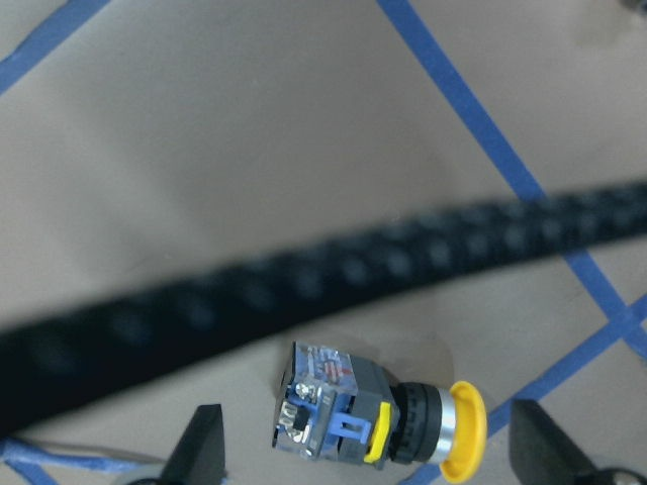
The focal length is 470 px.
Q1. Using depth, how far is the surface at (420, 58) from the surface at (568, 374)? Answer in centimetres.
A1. 15 centimetres

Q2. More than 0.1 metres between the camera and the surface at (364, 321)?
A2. yes

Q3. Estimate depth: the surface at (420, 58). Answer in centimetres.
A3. 18 centimetres

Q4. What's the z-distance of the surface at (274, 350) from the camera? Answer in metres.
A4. 0.20 metres

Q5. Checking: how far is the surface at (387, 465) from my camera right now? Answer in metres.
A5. 0.21 metres

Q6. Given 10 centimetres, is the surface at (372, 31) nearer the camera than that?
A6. no

